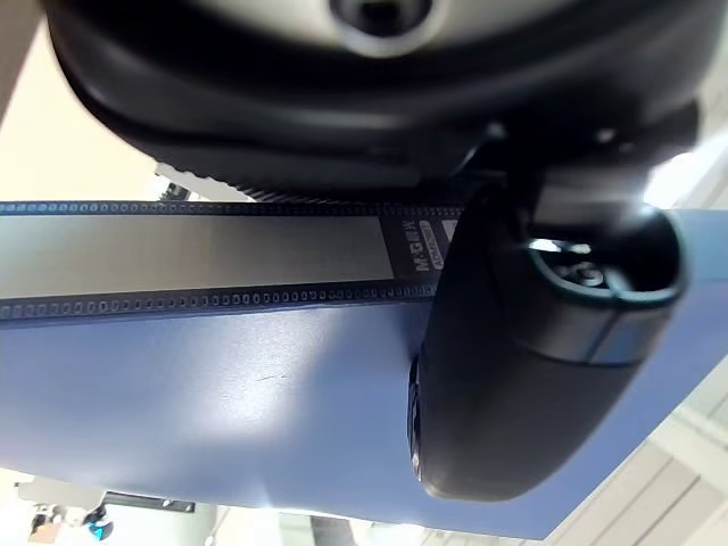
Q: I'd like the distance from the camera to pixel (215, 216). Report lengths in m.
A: 0.091 m
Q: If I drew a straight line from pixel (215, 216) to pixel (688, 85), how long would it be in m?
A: 0.097 m
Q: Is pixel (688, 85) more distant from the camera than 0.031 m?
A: Yes
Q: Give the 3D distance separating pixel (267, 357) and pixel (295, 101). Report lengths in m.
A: 0.064 m
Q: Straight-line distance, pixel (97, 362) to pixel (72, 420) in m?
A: 0.033 m
